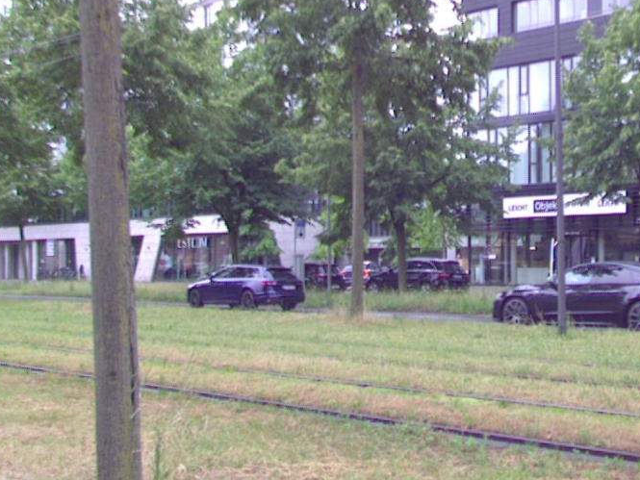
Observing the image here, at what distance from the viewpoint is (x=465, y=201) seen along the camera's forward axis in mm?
32278

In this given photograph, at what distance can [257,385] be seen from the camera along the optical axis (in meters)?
10.8

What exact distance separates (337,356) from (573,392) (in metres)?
4.88

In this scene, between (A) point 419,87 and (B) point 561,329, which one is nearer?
(B) point 561,329

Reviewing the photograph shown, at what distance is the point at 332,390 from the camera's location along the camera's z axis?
397 inches

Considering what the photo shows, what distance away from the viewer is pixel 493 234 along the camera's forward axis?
4804 cm

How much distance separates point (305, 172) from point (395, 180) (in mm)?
5317

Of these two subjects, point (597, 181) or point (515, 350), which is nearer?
point (515, 350)

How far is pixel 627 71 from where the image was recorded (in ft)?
90.8

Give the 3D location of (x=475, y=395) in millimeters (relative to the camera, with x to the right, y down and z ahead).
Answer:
(1584, 1527, 9540)

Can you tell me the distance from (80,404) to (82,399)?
1.02 feet

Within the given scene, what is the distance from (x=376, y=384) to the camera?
10.6m

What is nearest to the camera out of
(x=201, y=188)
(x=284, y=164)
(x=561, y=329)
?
(x=561, y=329)

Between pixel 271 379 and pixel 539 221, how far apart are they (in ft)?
118

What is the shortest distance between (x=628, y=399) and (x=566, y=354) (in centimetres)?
529

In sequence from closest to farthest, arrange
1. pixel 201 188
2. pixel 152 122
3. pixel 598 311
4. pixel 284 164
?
pixel 598 311, pixel 152 122, pixel 284 164, pixel 201 188

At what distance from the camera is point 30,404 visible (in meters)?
9.88

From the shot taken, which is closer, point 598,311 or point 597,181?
point 598,311

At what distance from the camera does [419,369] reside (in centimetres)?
1172

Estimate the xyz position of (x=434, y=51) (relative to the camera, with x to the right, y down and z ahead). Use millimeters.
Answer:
(2612, -4122, 21450)

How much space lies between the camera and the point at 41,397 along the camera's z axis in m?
10.5

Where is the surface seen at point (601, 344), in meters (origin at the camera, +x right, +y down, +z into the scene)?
(4.56, 1.65, 15.09)

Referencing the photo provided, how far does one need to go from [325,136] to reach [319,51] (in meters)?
9.77
